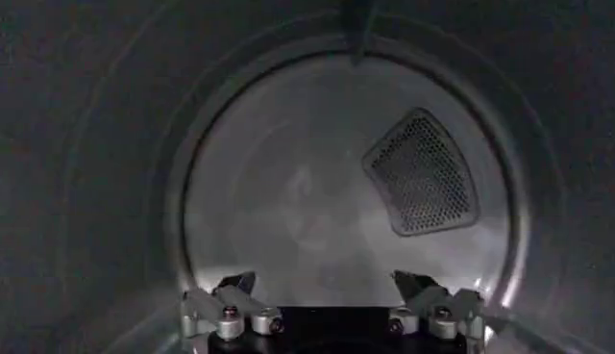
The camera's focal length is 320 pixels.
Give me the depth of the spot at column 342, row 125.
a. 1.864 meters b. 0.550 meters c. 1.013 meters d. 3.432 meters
b
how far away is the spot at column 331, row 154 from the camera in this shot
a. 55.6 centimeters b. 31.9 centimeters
a
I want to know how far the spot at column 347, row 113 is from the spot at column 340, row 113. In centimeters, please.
1.2 centimeters
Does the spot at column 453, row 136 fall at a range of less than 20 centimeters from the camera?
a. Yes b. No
b
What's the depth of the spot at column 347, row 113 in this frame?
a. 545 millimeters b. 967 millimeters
a
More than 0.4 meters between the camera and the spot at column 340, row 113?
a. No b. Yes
b
